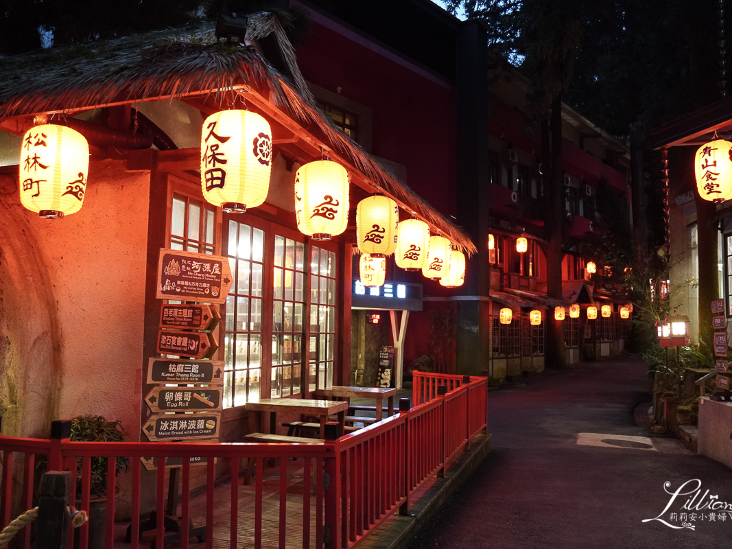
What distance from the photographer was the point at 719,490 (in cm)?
826

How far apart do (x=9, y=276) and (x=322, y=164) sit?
3.43m

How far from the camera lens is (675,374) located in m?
14.4

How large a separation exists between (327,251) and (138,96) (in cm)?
607

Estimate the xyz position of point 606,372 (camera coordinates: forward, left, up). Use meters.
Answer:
(29.12, -11.11, -4.51)

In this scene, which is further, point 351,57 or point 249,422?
point 351,57

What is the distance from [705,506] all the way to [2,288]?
8119 mm

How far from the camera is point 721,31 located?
15.7 metres

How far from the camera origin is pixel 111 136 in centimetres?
608

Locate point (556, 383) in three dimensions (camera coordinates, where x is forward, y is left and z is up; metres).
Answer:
(25.11, -7.56, -4.33)

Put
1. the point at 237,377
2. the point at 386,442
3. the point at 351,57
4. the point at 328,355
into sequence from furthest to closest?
1. the point at 351,57
2. the point at 328,355
3. the point at 237,377
4. the point at 386,442

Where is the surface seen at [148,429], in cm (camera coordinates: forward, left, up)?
(532, 184, -131)

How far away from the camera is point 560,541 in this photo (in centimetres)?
622

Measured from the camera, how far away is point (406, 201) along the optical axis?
9505 millimetres

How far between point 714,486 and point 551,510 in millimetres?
2796

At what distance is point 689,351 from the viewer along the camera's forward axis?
1495cm

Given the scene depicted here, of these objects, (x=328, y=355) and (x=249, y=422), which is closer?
(x=249, y=422)

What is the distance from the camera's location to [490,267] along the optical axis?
90.4 feet

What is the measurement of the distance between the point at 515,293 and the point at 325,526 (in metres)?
25.5

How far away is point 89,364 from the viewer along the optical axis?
6.37 meters

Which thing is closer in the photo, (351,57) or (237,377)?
(237,377)

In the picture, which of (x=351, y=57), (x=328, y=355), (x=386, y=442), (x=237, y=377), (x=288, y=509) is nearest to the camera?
(x=386, y=442)

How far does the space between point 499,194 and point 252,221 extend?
20.4 metres
